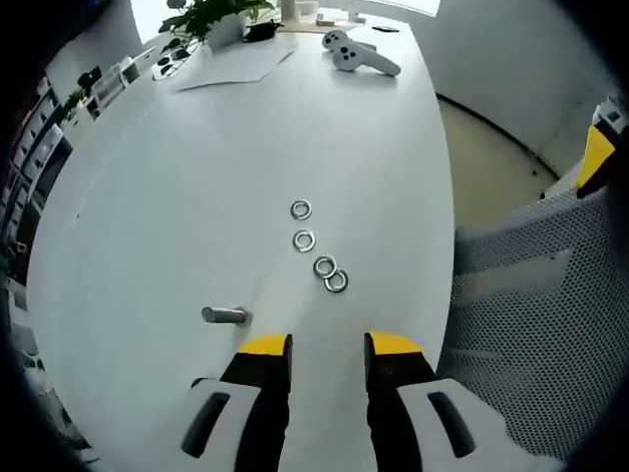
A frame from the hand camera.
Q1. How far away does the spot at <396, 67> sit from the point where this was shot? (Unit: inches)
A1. 11.4

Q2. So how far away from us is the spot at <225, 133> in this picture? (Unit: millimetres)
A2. 244

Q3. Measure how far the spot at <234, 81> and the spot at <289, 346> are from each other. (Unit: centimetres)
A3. 43.7

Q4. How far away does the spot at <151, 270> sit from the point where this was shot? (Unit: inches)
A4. 6.9

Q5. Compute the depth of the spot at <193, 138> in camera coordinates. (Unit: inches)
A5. 9.7

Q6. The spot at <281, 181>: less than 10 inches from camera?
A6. yes

